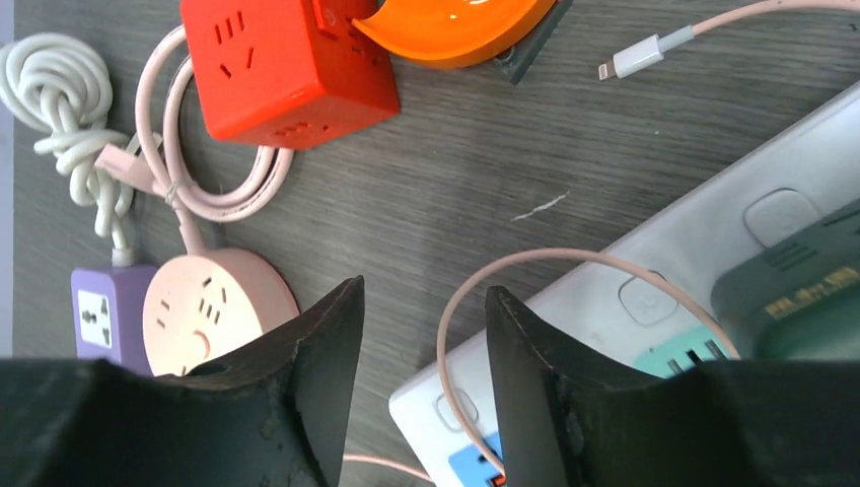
tcp to the purple power strip along the approach axis, how far
(in millimetres) No need to be exact. Leave out the unit.
=> 65
what sideways move puts the gripper in line with the purple power strip? (in millimetres) No need to be exact. Leave out the unit. Count right as positive.
=> -196
